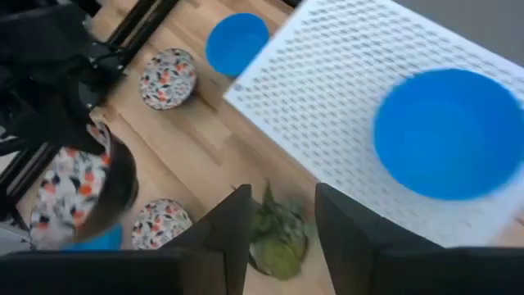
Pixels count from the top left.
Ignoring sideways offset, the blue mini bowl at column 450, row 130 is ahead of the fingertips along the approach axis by 14.9 centimeters.
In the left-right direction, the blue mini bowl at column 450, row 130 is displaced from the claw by 17.4 centimeters right.
